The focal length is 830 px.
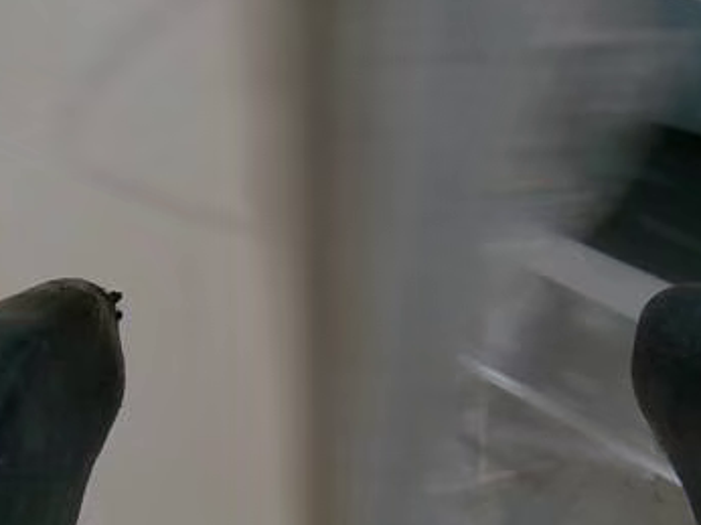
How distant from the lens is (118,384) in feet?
0.340

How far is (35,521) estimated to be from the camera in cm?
7.3

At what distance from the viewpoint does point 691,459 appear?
89mm

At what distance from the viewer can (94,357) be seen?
0.299 ft

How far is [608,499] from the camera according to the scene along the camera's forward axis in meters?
0.876

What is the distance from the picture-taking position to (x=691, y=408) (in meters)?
0.088

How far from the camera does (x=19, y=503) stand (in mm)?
70

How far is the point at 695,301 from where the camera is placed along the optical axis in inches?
3.56
